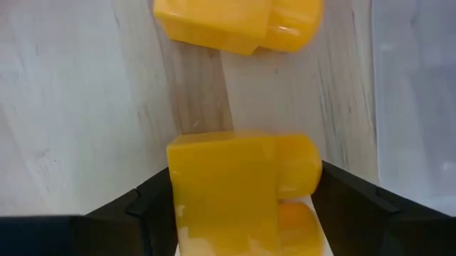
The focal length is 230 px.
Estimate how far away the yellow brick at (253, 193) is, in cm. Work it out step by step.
Real size ≈ 5.2 cm
Edge pixels: (173, 193), (313, 193)
Size in the image = 313 - 173 = 140 px
Depth = focal length * real size / size in the image = 230 * 5.2 / 140 = 8.5 cm
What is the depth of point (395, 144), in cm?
11.5
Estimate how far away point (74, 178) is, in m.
0.108
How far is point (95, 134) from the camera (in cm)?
10.6
